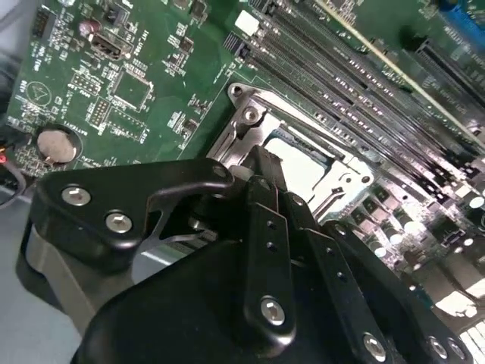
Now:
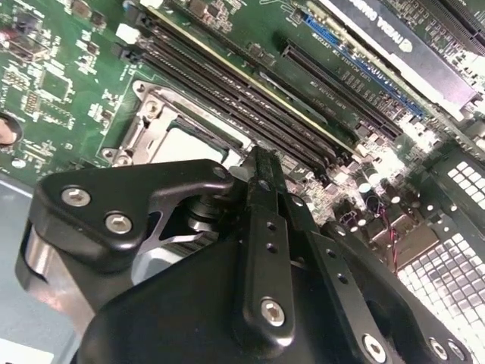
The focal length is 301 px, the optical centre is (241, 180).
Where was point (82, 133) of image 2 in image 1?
[155, 148]
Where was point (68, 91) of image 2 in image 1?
[147, 97]
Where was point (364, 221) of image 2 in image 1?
[471, 241]
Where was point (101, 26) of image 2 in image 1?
[201, 19]
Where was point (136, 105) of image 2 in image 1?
[226, 113]
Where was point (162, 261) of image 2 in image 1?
hidden
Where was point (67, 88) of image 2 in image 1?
[147, 93]
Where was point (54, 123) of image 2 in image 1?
[123, 136]
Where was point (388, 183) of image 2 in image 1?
out of view
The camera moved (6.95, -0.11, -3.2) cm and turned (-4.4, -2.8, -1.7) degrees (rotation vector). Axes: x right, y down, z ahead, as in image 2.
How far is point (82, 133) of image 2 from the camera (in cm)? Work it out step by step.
Same point in image 1: (155, 148)
Lens distortion: small
Corrected for the turn = (155, 148) rotated by (4.4, 2.8, 1.7) degrees = (171, 123)
Parallax in x = 171 - 82 = 89 px
Pixels from centre = 171 - 241 = -70 px
Depth = (focal length · move right - pixels from centre · move ahead) / parallax = (301 · 6.95 - (-70) · (-3.2)) / 89 = (2091.95 - 224) / 89 = 1867.95 / 89 = 21.0 cm
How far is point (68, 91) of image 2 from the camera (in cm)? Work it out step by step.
Same point in image 1: (147, 97)
Lens distortion: small
Corrected for the turn = (147, 97) rotated by (4.4, 2.8, 1.7) degrees = (164, 70)
Parallax in x = 164 - 68 = 96 px
Pixels from centre = 164 - 241 = -77 px
Depth = (focal length · move right - pixels from centre · move ahead) / parallax = (301 · 6.95 - (-77) · (-3.2)) / 96 = (2091.95 - 246.4) / 96 = 1845.55 / 96 = 19.2 cm
